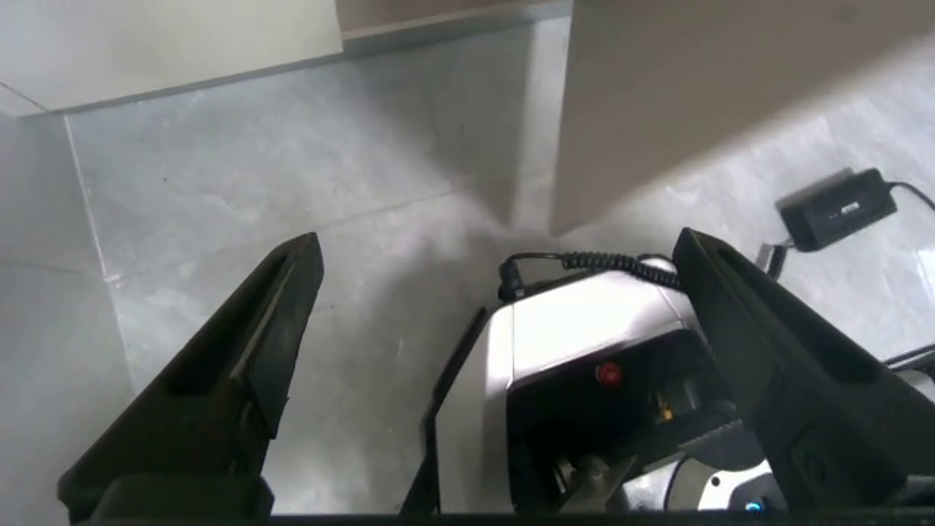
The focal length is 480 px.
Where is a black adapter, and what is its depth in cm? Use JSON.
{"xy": [849, 202], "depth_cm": 89.3}
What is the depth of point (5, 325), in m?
0.529
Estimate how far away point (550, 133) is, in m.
0.873
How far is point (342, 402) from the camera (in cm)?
77.5
